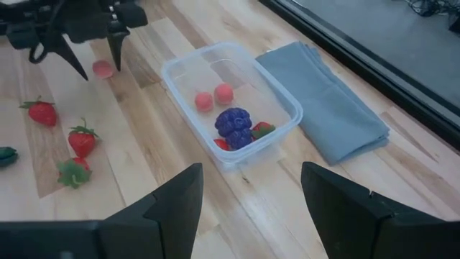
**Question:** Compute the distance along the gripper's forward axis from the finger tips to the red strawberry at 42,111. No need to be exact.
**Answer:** 9 in

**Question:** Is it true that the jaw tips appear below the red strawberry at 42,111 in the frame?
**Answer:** yes

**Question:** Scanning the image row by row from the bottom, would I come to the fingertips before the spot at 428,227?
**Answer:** no

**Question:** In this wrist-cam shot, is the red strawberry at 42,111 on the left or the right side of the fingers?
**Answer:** left

